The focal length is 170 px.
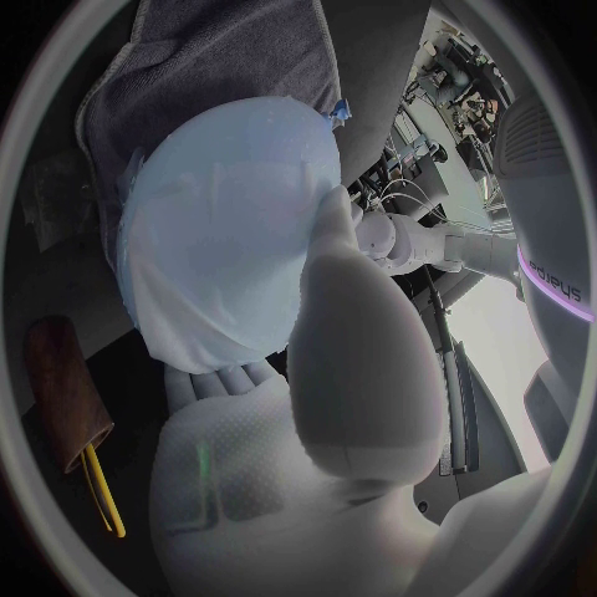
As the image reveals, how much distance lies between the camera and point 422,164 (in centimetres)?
89.9

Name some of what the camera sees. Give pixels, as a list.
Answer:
- balloon (238, 205)

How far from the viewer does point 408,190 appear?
993 millimetres

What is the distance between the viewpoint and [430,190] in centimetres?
90.3

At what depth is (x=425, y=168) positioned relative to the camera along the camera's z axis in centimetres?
88.9
